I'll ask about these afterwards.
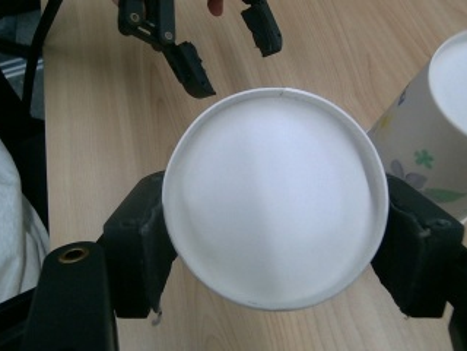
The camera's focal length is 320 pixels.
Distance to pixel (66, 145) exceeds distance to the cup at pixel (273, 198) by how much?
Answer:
252 millimetres
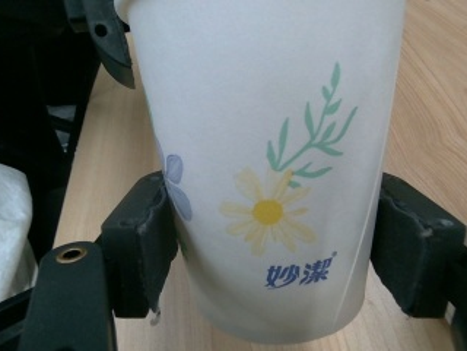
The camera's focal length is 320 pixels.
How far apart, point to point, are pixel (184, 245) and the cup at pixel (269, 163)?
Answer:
37 millimetres
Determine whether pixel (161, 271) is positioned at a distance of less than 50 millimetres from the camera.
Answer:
no
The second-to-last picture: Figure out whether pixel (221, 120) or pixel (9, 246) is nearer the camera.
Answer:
pixel (221, 120)
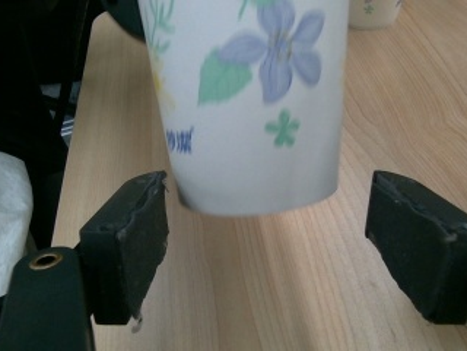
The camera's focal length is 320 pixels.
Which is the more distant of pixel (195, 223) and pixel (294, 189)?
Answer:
pixel (195, 223)
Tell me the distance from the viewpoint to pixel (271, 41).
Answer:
82 millimetres
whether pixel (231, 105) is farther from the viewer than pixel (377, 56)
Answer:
no
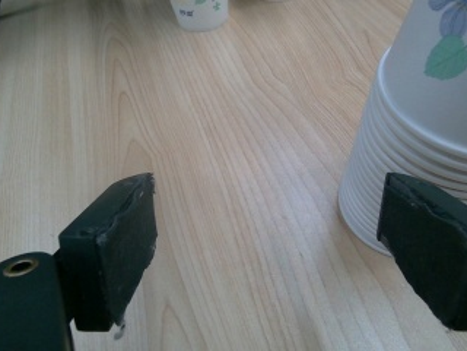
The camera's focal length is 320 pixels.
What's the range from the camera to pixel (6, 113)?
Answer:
281 millimetres
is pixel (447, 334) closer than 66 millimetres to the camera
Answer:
no
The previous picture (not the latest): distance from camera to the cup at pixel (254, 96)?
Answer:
86 millimetres
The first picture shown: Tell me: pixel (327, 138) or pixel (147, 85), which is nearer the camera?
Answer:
pixel (327, 138)
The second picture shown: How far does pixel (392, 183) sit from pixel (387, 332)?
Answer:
116 millimetres
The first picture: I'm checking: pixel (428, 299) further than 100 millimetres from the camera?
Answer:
no
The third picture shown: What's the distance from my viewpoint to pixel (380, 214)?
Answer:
90 millimetres
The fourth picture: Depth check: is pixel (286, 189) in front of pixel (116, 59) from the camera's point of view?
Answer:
yes
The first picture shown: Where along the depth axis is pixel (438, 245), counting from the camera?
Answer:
65 millimetres
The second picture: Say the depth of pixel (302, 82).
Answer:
59 millimetres
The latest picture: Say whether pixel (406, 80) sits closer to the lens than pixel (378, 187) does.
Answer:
yes
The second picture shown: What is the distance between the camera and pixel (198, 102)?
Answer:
64 millimetres
